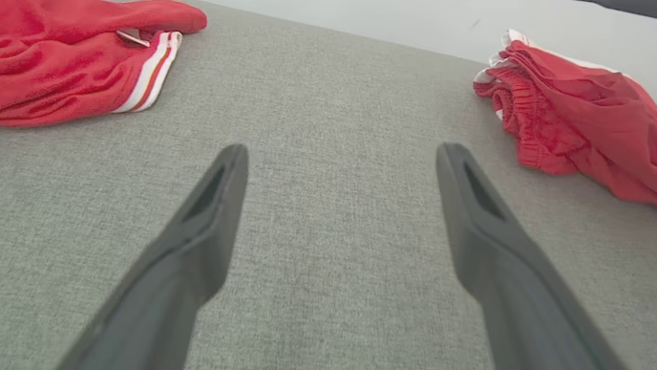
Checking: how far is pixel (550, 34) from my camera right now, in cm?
67.0 cm.

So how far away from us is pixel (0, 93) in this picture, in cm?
23.5 cm.

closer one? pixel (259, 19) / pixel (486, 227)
Pixel (486, 227).

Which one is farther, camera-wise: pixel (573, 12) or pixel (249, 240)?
Pixel (573, 12).

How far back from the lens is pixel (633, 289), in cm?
27.1 cm.

